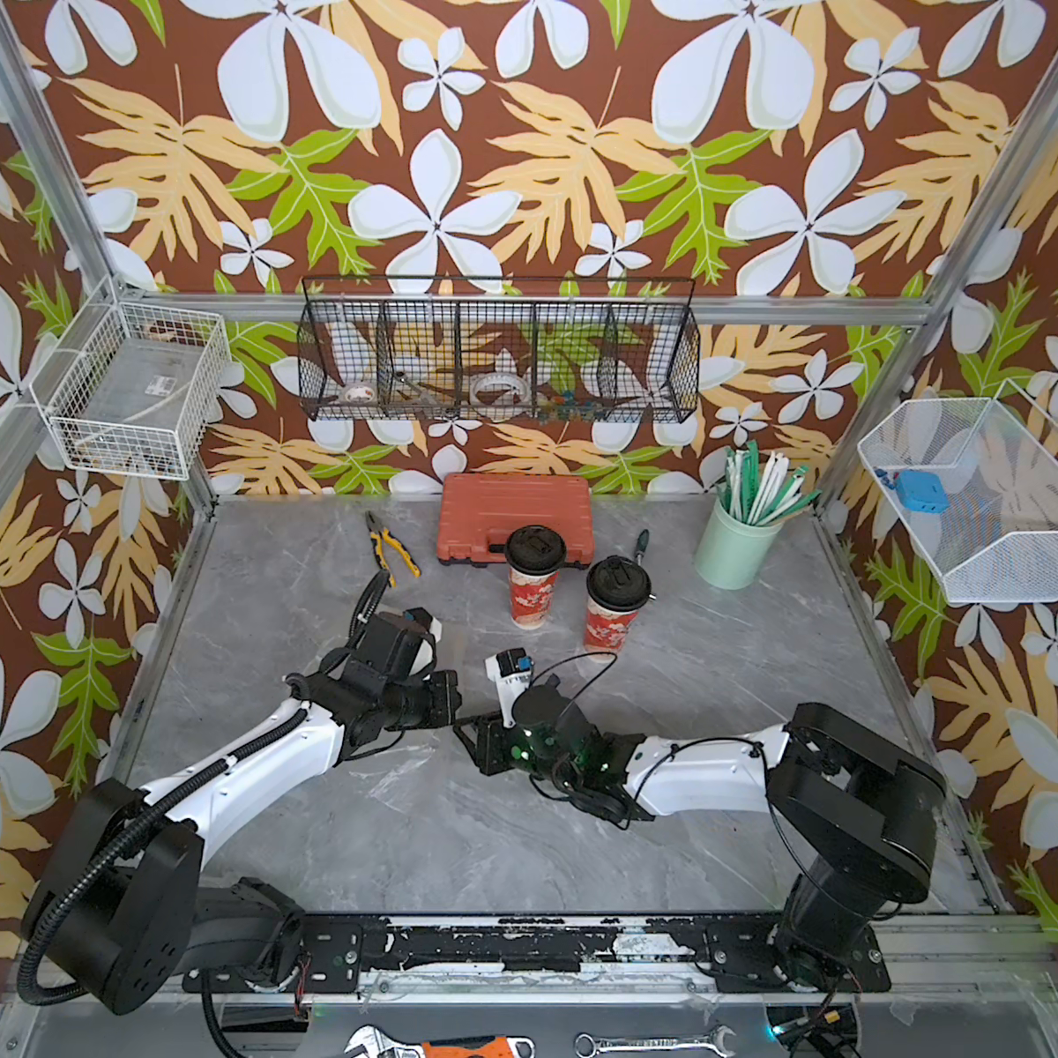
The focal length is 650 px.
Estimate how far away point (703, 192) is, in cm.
84.0
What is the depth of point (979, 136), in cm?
79.7
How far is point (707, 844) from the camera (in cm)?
84.0
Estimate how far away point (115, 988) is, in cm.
41.1
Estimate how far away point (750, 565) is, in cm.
107.6
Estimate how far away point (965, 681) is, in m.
0.90
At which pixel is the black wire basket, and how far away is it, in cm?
(385, 346), 98.2 cm
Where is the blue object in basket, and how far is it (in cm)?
(917, 491), 87.2 cm
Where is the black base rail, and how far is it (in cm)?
(369, 952), 76.2 cm
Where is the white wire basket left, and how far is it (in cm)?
(130, 389), 87.1 cm
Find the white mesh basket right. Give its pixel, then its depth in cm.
(1027, 517), 79.3 cm
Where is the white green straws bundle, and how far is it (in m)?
(757, 486), 1.024 m
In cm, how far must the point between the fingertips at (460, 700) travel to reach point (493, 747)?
11.5
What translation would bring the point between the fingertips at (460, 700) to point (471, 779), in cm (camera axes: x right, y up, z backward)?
1.4, -11.5, -2.6
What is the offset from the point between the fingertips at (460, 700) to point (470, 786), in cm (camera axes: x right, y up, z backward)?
1.3, -12.2, -2.1
